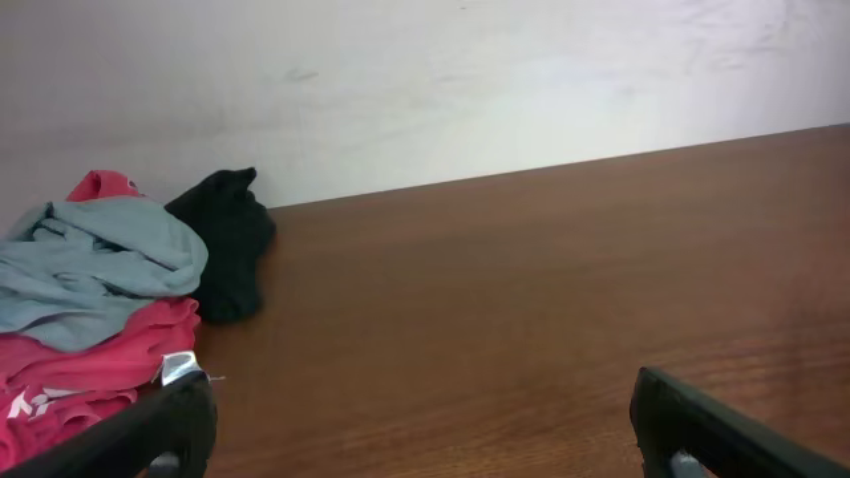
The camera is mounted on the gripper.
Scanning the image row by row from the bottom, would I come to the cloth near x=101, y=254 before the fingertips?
No.
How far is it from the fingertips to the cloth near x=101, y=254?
~359 mm.
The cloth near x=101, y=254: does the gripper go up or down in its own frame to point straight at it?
Down.
